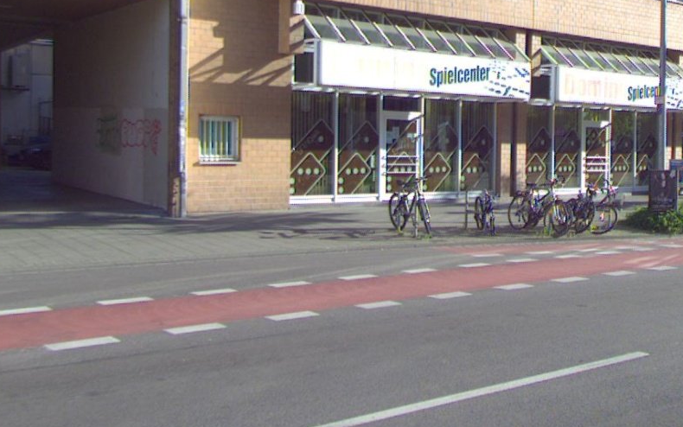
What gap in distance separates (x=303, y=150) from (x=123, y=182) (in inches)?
161

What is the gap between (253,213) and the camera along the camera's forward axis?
18.3 m

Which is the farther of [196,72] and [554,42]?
[554,42]

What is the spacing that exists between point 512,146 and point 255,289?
15467mm

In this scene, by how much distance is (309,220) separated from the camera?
17.3m

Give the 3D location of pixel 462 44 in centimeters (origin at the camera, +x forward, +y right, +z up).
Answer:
(2294, 333, 443)

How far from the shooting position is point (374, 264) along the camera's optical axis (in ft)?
39.4

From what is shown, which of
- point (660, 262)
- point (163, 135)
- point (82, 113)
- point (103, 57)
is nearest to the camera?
point (660, 262)

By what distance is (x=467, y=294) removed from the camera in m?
9.37

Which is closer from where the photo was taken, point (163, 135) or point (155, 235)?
point (155, 235)

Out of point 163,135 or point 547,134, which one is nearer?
point 163,135

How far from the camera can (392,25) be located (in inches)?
823

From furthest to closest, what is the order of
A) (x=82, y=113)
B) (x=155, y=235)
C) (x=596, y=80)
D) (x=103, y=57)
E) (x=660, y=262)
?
(x=596, y=80) → (x=82, y=113) → (x=103, y=57) → (x=155, y=235) → (x=660, y=262)

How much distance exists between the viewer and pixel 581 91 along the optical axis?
23678mm

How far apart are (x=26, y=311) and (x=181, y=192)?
9.32 metres

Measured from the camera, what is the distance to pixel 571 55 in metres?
23.9

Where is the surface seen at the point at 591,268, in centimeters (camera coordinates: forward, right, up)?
(1119, 334, -71)

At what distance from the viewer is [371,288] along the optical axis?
32.5ft

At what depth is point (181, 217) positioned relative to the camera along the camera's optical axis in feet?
57.4

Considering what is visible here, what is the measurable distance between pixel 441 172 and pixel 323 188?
11.8ft

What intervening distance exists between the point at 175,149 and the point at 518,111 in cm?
1050

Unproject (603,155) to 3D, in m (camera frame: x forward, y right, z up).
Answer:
(26.47, 8.37, 1.78)

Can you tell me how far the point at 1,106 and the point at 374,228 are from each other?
26.3m
